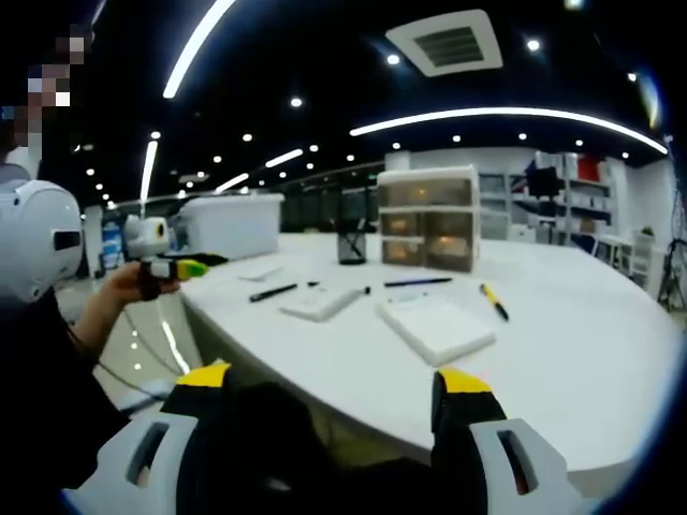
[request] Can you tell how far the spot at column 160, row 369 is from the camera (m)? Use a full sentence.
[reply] In this image, the depth of the spot at column 160, row 369 is roughly 1.306 m.
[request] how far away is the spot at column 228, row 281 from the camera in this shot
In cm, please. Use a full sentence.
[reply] Measured from the camera, the spot at column 228, row 281 is 51.6 cm away.
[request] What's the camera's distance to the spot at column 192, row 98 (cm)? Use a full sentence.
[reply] The camera is separated from the spot at column 192, row 98 by 210.3 cm.
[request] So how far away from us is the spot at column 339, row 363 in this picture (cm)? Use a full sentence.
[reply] From where the picture was taken, the spot at column 339, row 363 is about 20.2 cm away.
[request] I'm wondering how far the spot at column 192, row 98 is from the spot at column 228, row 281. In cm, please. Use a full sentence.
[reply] distance from the spot at column 228, row 281 to the spot at column 192, row 98 is roughly 343.2 cm
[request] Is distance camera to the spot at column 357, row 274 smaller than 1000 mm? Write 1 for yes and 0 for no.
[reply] 1
